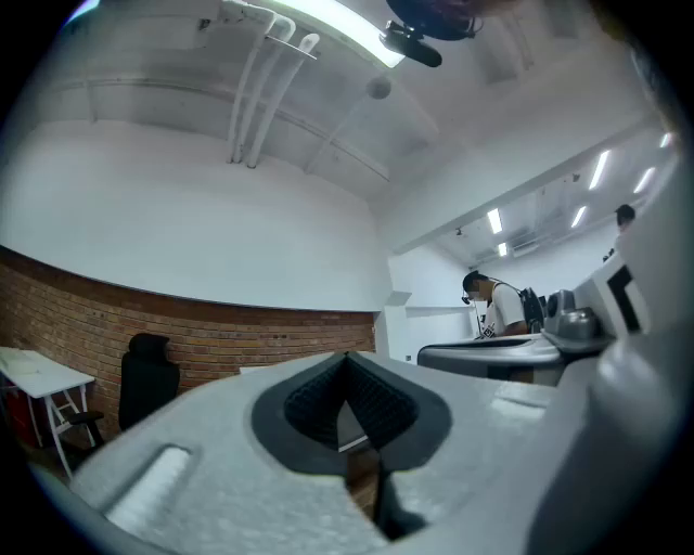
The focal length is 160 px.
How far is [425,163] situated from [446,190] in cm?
52.4

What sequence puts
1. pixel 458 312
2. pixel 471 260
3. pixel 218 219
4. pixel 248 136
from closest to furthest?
1. pixel 218 219
2. pixel 248 136
3. pixel 458 312
4. pixel 471 260

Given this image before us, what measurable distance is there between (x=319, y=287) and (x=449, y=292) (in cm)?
316.3

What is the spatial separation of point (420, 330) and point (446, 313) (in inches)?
54.55

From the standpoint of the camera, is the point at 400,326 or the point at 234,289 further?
the point at 400,326

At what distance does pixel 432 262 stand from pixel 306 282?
8.989ft

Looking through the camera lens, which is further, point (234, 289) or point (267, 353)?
point (267, 353)

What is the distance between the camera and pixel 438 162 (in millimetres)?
1525

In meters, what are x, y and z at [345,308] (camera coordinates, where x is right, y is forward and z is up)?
(-0.015, 1.546, -0.324)

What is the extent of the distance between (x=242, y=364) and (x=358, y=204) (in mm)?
2304

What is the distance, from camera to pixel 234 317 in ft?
3.47

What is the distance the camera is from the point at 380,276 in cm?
193.2

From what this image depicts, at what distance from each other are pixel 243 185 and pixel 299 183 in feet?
2.11

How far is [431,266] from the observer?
302.3 centimetres

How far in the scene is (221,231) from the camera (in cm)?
103.7

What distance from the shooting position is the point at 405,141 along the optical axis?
1.63 metres

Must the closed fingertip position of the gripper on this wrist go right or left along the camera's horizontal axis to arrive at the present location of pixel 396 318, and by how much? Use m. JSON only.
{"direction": "right", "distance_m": 0.584}

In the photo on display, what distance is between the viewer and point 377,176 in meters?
2.00

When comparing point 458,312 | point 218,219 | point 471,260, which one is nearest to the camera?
point 218,219

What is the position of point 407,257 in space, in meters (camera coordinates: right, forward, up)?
(0.950, 2.477, 0.274)

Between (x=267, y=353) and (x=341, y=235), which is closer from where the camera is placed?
(x=267, y=353)

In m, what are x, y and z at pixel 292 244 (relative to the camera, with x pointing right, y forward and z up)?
(-0.486, 1.400, 0.271)

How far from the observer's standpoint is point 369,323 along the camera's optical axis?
1.86 metres

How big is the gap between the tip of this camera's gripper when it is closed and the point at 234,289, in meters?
1.19

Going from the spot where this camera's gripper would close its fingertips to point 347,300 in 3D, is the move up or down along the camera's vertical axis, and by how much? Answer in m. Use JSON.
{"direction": "down", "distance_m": 0.204}

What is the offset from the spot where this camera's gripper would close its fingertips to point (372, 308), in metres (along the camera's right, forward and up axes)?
(0.275, 1.664, -0.321)

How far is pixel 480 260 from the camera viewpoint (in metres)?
4.42
